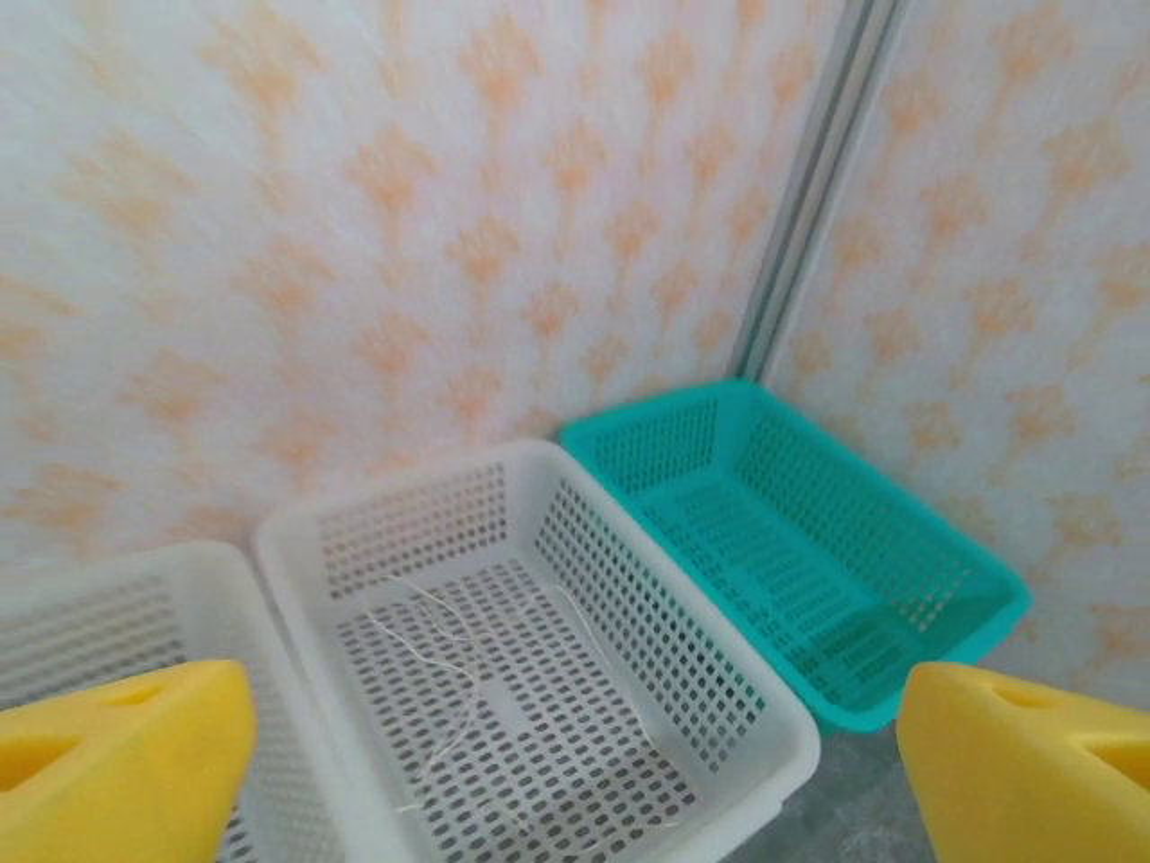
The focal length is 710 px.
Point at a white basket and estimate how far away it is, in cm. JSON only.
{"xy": [460, 565], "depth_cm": 62.6}
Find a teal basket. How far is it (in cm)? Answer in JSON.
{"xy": [840, 576], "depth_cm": 69.4}
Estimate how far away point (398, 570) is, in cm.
59.8
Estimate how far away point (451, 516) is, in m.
0.610
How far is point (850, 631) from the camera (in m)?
0.643
